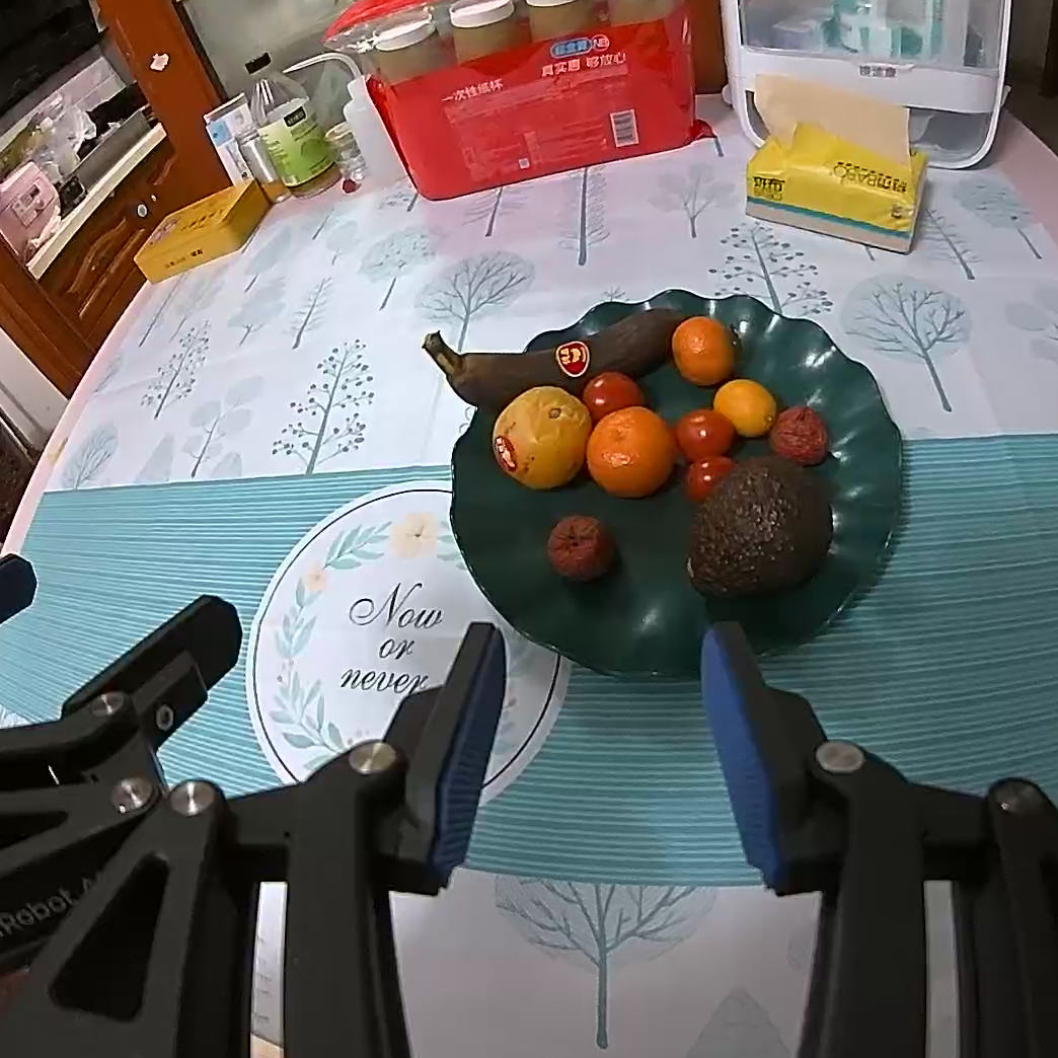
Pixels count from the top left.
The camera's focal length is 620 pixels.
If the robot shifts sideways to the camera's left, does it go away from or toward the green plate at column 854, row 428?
away from

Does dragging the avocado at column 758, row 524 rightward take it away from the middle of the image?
yes

